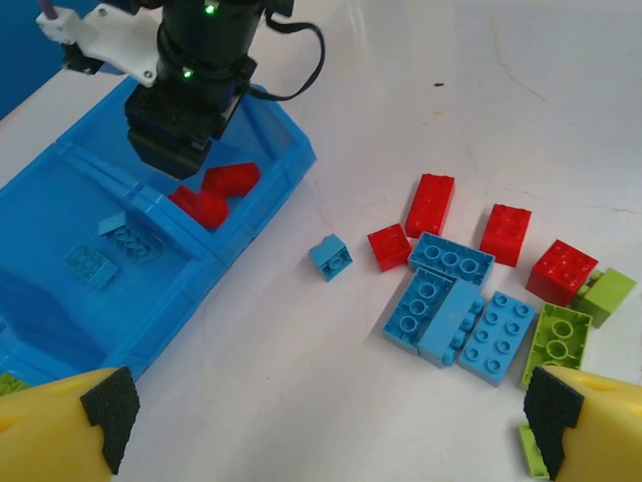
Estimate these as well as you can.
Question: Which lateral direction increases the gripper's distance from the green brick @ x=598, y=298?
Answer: Left.

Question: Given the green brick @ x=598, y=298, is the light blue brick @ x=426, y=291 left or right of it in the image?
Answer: Left.

